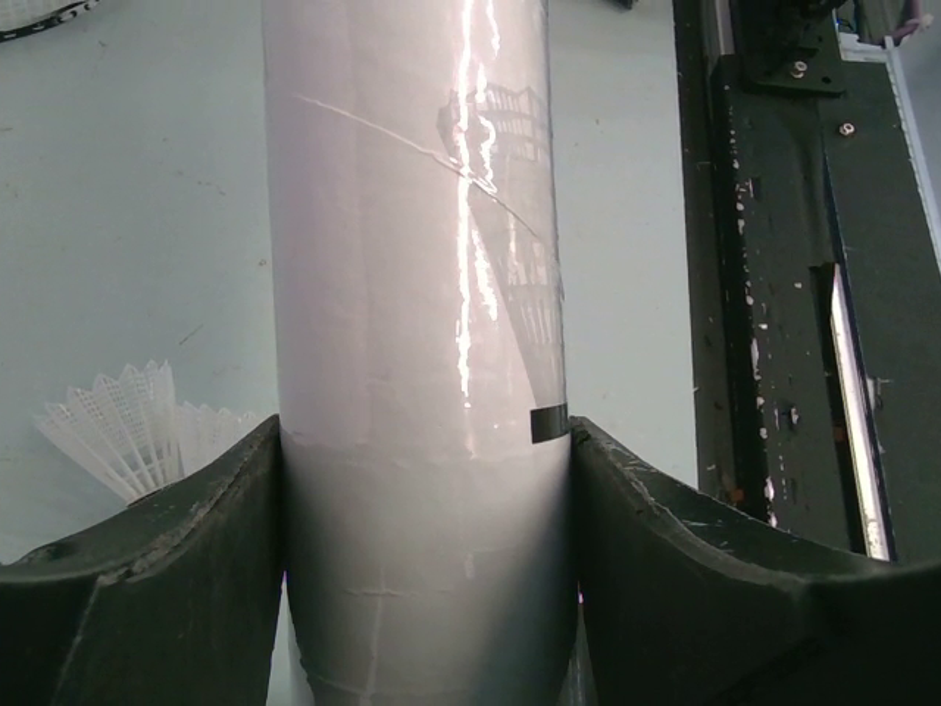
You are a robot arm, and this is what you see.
- If the robot exchanged the positions of the white shuttlecock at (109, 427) and the white tube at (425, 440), would the white tube appear on the left or right of the white shuttlecock?
- Left
- For the white shuttlecock to come late in a sideways sweep across the picture, which side should the sweep start on, right or left?
- Right
